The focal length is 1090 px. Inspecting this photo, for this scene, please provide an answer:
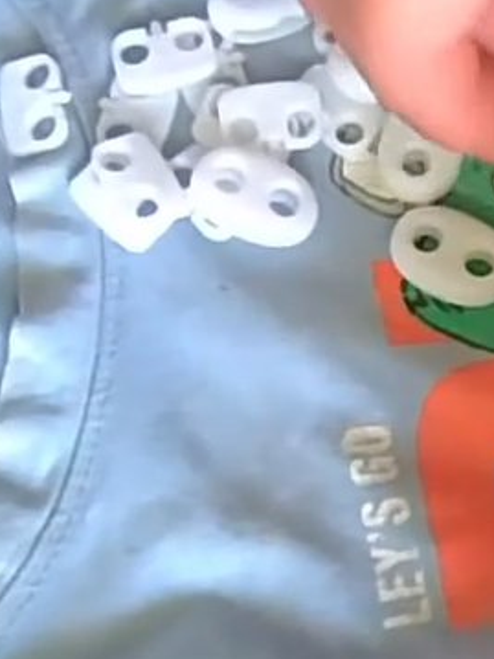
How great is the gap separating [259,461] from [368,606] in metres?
0.031

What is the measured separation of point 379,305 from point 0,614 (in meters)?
0.082

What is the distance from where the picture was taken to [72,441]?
19.0cm

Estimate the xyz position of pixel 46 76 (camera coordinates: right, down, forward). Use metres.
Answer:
(-0.036, -0.046, 0.211)

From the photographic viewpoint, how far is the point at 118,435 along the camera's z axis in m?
0.189

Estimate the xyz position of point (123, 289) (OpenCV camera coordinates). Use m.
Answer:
(-0.021, -0.007, 0.198)

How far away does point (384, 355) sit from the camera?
18.5cm

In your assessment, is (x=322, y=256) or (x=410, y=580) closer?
(x=410, y=580)

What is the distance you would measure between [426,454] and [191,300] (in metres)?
0.049

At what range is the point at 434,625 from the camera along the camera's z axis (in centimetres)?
17.3

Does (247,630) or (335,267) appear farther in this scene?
(335,267)

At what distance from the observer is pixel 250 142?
0.200m

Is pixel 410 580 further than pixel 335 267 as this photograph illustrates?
No

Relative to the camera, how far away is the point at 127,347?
0.639ft

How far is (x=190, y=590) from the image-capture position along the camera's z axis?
18.2 centimetres

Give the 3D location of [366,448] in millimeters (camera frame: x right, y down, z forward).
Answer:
(20, 20, 184)

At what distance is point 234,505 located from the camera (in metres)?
0.183

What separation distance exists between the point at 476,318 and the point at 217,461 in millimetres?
51

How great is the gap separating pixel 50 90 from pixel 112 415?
6.2 cm

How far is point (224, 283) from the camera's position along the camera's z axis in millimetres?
194
